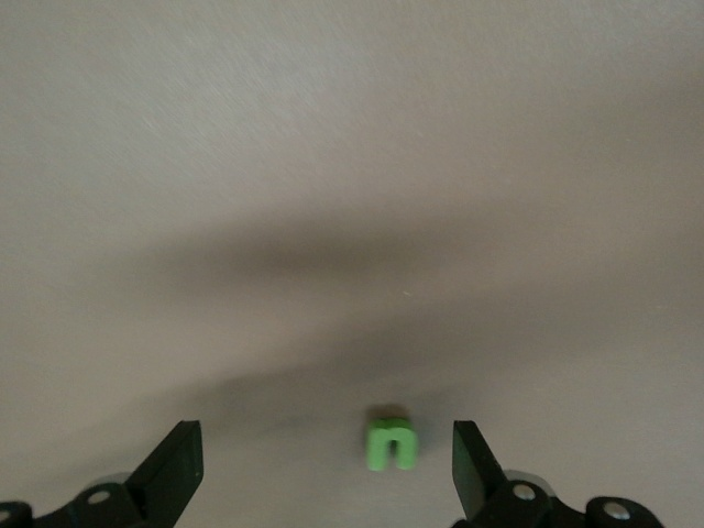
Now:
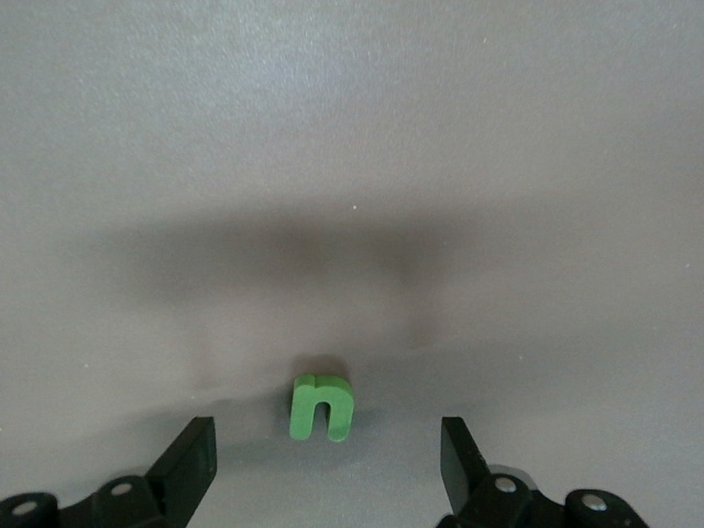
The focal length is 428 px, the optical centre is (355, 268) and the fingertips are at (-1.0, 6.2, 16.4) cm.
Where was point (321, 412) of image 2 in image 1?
[389, 446]
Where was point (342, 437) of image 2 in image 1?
[408, 465]
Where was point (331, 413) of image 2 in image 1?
[399, 447]
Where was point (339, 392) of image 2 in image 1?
[404, 431]
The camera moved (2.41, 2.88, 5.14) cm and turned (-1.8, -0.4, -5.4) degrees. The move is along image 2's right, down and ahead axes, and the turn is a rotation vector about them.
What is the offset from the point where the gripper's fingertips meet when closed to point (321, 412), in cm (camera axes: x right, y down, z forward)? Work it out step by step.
Match in image 1: (389, 446)
Lens distortion: small
Corrected for the turn = (389, 446) rotated by (1.8, 0.4, 5.4) degrees = (375, 433)
Disparity in x = 375 − 321 = 54 px
Pixels from centre = 375 − 355 = 20 px
Depth = (focal length × move right − pixels from centre × move ahead) / disparity = (428 × 2.41 − 20 × 5.14) / 54 = (1031.48 − 102.8) / 54 = 928.68 / 54 = 17.2 cm
Right of the camera = (x − centre x) × depth / focal length = (321 − 355) × 17.2 / 428 = -1.4 cm
Down from the camera = (y − centre y) × depth / focal length = (412 − 268) × 17.2 / 428 = 5.8 cm
Offset = (right, down, depth) − fingertips = (-1.4, 5.8, 17.2) − (-1.0, 6.2, 16.4) = (-0.4, -0.4, 0.8) cm
Between the fingers? maybe
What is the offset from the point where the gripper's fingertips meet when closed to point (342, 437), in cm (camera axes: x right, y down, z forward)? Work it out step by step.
Match in image 1: (408, 465)
Lens distortion: small
Corrected for the turn = (408, 465) rotated by (1.8, 0.4, 5.4) degrees = (392, 453)
Disparity in x = 392 − 342 = 50 px
Pixels from centre = 392 − 355 = 37 px
Depth = (focal length × move right − pixels from centre × move ahead) / disparity = (428 × 2.41 − 37 × 5.14) / 50 = (1031.48 − 190.18) / 50 = 841.3 / 50 = 16.8 cm
Right of the camera = (x − centre x) × depth / focal length = (342 − 355) × 16.8 / 428 = -0.5 cm
Down from the camera = (y − centre y) × depth / focal length = (437 − 268) × 16.8 / 428 = 6.6 cm
Offset = (right, down, depth) − fingertips = (-0.5, 6.6, 16.8) − (-1.0, 6.2, 16.4) = (0.5, 0.4, 0.4) cm
Between the fingers? yes
